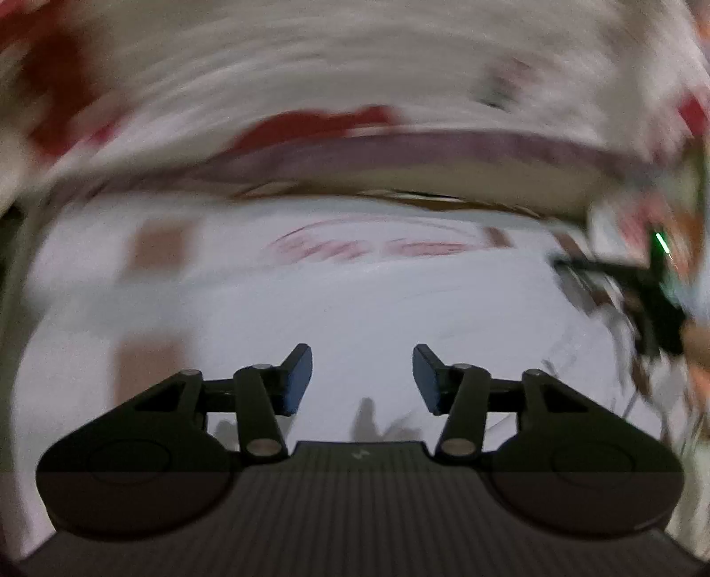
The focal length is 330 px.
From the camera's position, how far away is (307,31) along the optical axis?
231mm

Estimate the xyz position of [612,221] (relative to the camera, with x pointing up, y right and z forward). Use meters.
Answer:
(0.114, 0.533, 0.536)

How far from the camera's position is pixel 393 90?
0.299 meters

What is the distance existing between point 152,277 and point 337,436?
8.02 inches

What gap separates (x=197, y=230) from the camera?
294 mm

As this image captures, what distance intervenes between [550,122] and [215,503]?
1.605ft

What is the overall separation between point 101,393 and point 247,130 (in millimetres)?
271

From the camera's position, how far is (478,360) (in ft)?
0.977

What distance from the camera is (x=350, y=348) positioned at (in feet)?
0.884

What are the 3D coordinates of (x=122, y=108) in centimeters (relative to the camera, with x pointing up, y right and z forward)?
(16.2, -22.8, 23.0)

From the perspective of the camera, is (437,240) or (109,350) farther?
(437,240)

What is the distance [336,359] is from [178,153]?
10.12 inches

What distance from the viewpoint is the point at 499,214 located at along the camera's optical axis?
0.471 meters

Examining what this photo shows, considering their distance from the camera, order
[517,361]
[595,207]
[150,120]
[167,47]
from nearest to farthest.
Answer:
[167,47]
[150,120]
[517,361]
[595,207]

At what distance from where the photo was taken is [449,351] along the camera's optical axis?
0.966ft

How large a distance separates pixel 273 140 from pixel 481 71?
23.9cm

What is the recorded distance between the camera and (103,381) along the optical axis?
18.5 centimetres

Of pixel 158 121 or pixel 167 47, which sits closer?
pixel 167 47

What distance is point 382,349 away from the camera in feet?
0.909

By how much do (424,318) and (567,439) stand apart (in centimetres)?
25.6

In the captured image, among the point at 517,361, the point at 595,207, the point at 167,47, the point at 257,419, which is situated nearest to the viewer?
the point at 257,419

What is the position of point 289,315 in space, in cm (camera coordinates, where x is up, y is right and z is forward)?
(-3.2, -5.7, 27.2)

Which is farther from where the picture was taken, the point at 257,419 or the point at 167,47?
the point at 167,47
